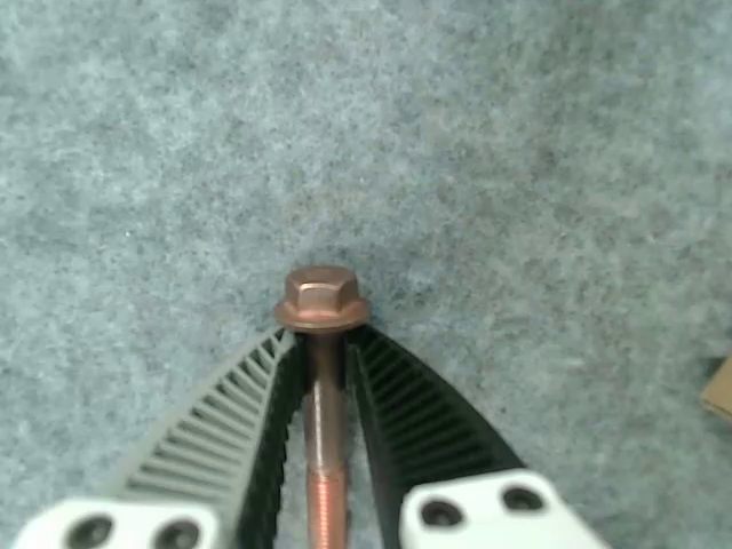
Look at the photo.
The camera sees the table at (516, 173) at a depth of 11.5 cm.
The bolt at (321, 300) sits 10.7 cm from the camera.
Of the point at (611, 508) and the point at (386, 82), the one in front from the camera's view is the point at (386, 82).
